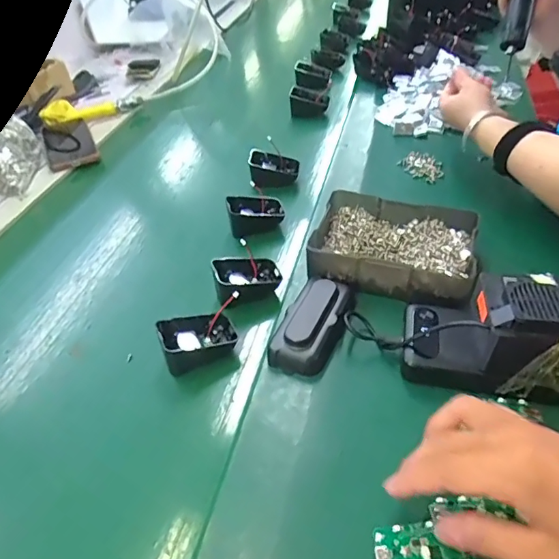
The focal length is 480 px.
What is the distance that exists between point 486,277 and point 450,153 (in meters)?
0.328

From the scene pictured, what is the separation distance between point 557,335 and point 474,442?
13.0 cm

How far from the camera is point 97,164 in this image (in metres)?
0.782

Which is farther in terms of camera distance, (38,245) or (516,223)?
(38,245)

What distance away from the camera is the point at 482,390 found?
388mm

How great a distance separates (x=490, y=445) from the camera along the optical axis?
0.265m

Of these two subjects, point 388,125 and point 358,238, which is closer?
point 358,238

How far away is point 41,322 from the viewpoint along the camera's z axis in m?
0.501

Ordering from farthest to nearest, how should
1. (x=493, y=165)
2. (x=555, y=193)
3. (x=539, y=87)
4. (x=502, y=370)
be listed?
(x=539, y=87), (x=493, y=165), (x=555, y=193), (x=502, y=370)

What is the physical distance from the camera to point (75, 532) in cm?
63.3

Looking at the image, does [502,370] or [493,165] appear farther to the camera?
[493,165]

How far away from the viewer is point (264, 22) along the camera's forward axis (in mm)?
1650

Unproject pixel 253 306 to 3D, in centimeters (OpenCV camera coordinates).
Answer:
(-2.6, 2.8, 49.3)

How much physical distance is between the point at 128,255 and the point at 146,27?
0.877 m

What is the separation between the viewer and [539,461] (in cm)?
24.9

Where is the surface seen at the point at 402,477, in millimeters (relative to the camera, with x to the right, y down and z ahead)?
(75, 121, 292)

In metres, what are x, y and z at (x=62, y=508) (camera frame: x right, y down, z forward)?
(-0.289, 0.305, 0.639)

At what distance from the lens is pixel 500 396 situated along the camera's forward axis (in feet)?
1.267

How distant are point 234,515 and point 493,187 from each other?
46.2 centimetres

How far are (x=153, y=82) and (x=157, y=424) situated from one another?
2.377 feet

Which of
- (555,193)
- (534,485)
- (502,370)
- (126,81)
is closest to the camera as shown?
(534,485)

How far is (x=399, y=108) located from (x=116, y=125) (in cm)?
51.4

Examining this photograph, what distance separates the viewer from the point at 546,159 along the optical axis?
49.6cm
